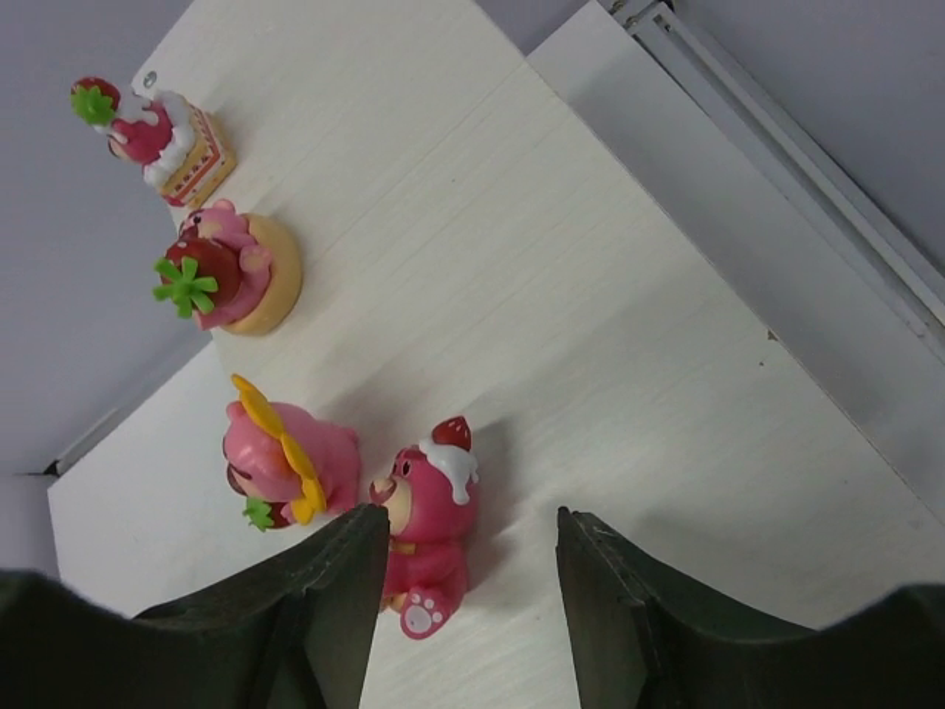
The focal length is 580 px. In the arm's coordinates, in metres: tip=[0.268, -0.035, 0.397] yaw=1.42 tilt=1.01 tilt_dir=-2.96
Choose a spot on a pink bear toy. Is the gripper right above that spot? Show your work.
Pink bear toy: pixel (428, 494)
Spot straight below the gripper: (527, 417)
Offset right in the picture ≈ -0.017 m
Offset up in the picture ≈ -0.022 m
Picture right, in the arm's axes = (cos(yaw), sin(yaw)) = (cos(1.42), sin(1.42)) = (0.150, 0.989)
Picture up, in the arm's axes = (-sin(yaw), cos(yaw)) = (-0.989, 0.150)
Move = offset right * picture right + offset up * picture up = -0.017 * (0.150, 0.989) + (-0.022) * (-0.989, 0.150) = (0.019, -0.020) m
New position = tip + move = (0.268, -0.035) + (0.019, -0.020) = (0.287, -0.055) m
Distance to move = sqrt(0.019^2 + (-0.020)^2) = 0.028 m
Lined up (within 0.02 m)? 0.028 >= 0.02, so no
